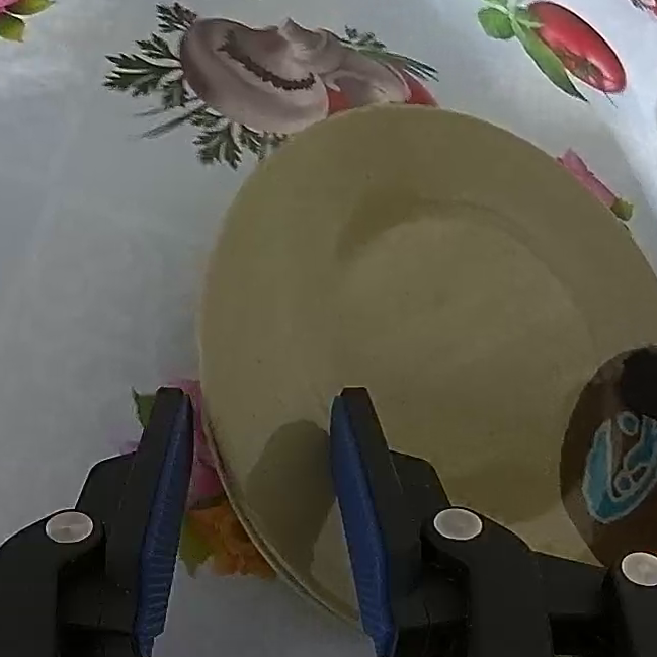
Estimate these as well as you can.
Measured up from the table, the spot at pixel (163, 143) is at 0mm.
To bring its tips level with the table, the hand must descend 22mm.
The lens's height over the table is 148mm.
